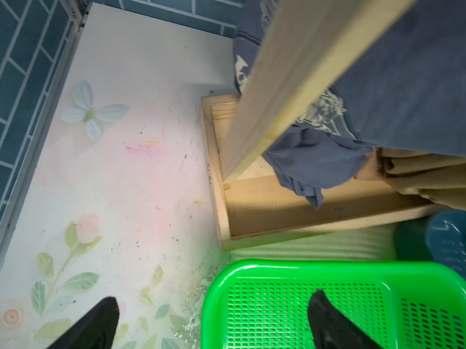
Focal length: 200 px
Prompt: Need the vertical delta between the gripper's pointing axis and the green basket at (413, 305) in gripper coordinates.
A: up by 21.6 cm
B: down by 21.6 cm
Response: B

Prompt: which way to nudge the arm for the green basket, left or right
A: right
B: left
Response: A

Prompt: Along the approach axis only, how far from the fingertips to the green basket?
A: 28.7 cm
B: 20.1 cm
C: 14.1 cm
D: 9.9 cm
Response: C

